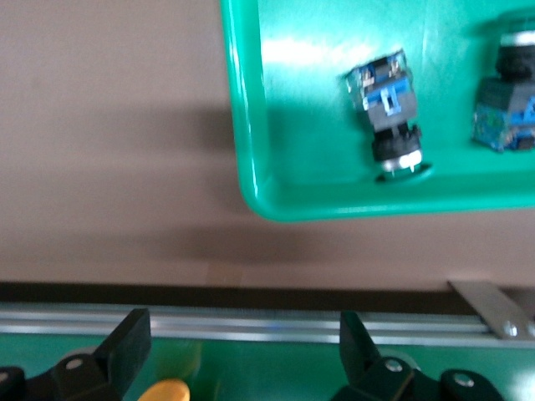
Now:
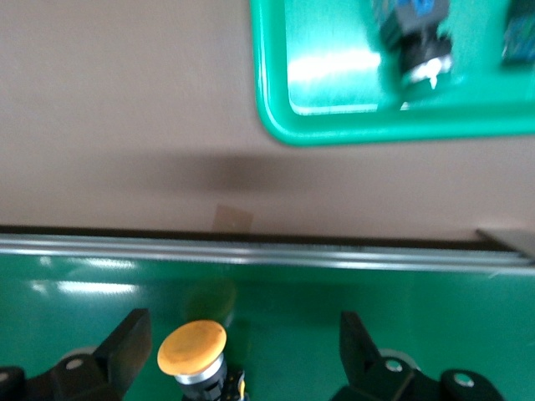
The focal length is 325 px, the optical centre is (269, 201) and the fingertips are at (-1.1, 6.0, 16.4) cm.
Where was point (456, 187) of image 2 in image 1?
[428, 247]
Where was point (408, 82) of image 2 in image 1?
[381, 169]
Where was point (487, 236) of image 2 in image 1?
[455, 289]
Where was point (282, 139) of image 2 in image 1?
[266, 215]
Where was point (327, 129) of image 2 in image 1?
[308, 207]
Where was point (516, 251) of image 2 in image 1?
[476, 315]
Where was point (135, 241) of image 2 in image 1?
[118, 310]
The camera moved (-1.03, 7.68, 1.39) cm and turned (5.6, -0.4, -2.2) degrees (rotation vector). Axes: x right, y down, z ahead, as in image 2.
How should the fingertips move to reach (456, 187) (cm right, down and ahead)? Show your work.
Same point in image 1: (428, 247)
Lens distortion: small
Corrected for the turn = (428, 247) rotated by (-5.6, 0.4, 2.2) degrees = (431, 286)
Parallax in y = 286 - 187 = 99 px
Pixels from centre = 286 - 201 = 85 px
Depth = (focal length * move down - pixels from centre * move ahead) / parallax = (325 * 7.68 - 85 * 1.39) / 99 = (2496 - 118.15) / 99 = 2377.85 / 99 = 24.0 cm
Right of the camera = (x - centre x) * depth / focal length = (456 - 269) * 24.0 / 325 = 13.8 cm
Down from the camera = (y - centre y) * depth / focal length = (187 - 201) * 24.0 / 325 = -1.0 cm
Offset = (right, down, depth) - fingertips = (13.8, -1.0, 24.0) - (-1.1, 6.0, 16.4) = (14.9, -7.0, 7.6) cm
If I closed now, would that point be between the fingertips? no
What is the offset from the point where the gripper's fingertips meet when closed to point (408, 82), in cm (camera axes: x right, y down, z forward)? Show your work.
Same point in image 1: (381, 169)
Lens distortion: small
Corrected for the turn = (381, 169) rotated by (-5.6, 0.4, 2.2) degrees = (384, 205)
Parallax in y = 205 - 82 = 123 px
Pixels from centre = 205 - 201 = 4 px
Depth = (focal length * move down - pixels from centre * move ahead) / parallax = (325 * 7.68 - 4 * 1.39) / 123 = (2496 - 5.56) / 123 = 2490.44 / 123 = 20.2 cm
Right of the camera = (x - centre x) * depth / focal length = (408 - 269) * 20.2 / 325 = 8.6 cm
Down from the camera = (y - centre y) * depth / focal length = (82 - 201) * 20.2 / 325 = -7.4 cm
Offset = (right, down, depth) - fingertips = (8.6, -7.4, 20.2) - (-1.1, 6.0, 16.4) = (9.7, -13.4, 3.8) cm
If I closed now, would that point be between the fingertips? no
